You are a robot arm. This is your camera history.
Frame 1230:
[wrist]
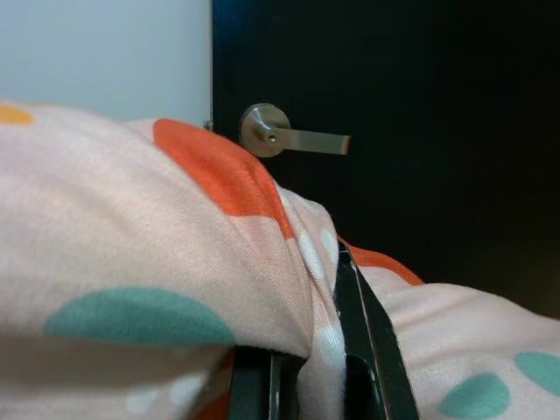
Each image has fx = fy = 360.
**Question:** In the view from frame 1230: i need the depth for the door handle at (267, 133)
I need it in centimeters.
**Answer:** 53.9 centimetres.

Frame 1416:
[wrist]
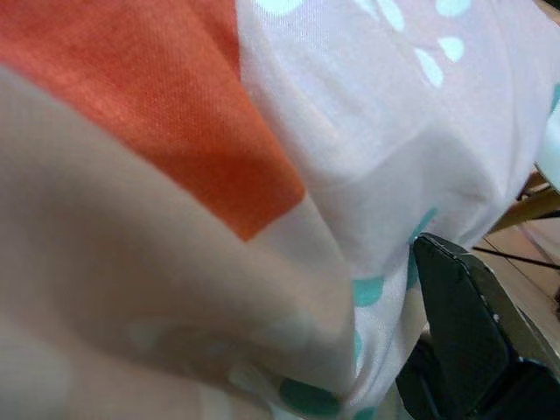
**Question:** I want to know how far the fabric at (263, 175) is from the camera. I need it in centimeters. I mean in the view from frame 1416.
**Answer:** 6.6 centimetres.

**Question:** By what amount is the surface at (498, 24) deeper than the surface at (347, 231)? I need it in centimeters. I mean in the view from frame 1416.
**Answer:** 3.7 centimetres.

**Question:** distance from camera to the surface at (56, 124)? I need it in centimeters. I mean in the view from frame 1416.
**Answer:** 6.1 centimetres.

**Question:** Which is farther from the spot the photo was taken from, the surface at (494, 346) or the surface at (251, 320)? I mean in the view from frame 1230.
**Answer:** The surface at (494, 346).

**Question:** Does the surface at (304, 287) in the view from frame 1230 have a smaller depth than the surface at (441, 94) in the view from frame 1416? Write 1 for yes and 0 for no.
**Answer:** 1

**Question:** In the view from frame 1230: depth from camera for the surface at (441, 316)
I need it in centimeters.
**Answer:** 10.0 centimetres.

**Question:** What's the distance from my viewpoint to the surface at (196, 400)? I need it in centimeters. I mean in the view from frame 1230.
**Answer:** 7.0 centimetres.

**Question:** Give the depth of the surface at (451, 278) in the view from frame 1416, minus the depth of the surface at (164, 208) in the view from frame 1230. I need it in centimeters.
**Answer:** 2.5 centimetres.

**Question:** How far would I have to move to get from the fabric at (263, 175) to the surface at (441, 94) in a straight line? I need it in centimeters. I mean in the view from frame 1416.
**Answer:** 6.2 centimetres.

